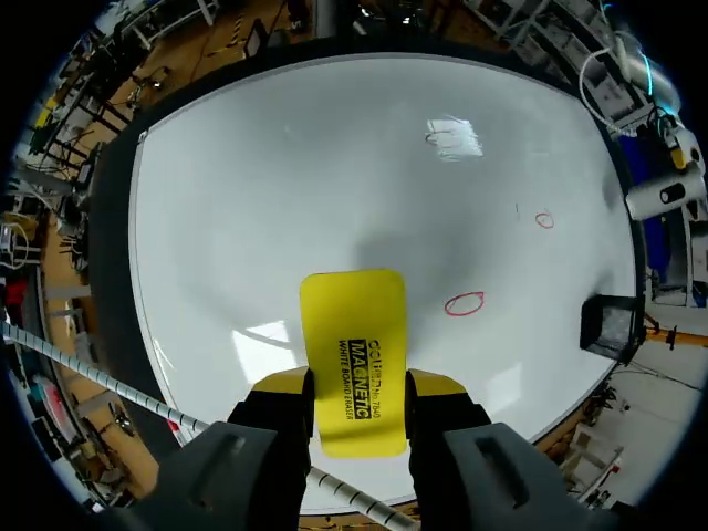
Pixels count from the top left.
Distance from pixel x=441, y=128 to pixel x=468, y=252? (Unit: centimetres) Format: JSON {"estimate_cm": 13.5}
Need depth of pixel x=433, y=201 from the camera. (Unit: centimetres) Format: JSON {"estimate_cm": 20.2}
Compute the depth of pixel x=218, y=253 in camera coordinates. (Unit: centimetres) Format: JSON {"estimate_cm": 18.9}
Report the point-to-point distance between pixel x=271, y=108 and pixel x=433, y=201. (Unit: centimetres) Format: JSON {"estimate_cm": 19.7}
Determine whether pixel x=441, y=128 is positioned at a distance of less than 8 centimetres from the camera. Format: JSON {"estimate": false}
